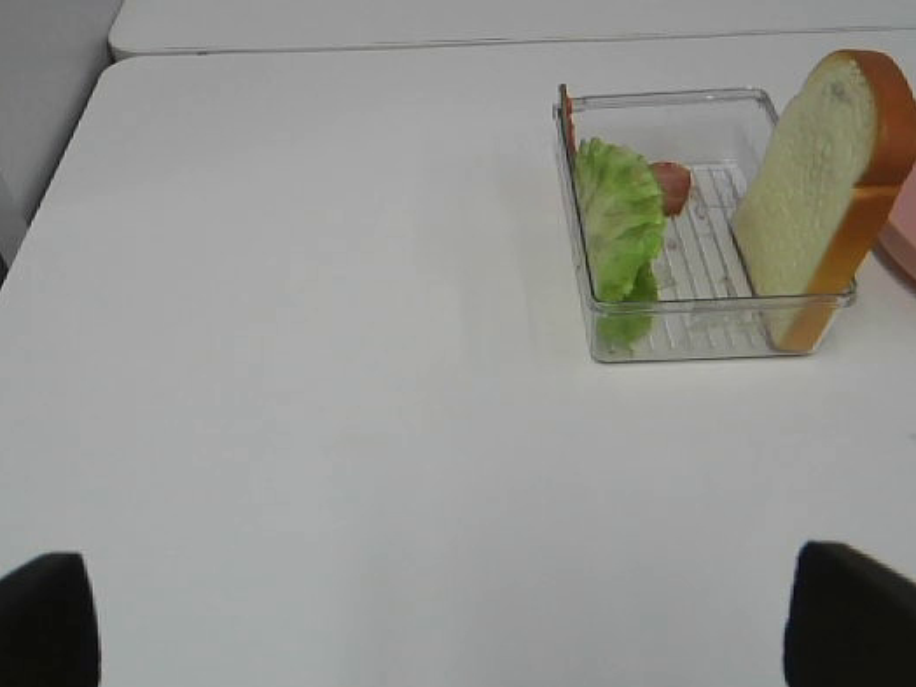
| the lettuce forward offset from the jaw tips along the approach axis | 0.350 m. |
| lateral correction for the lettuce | Right. |
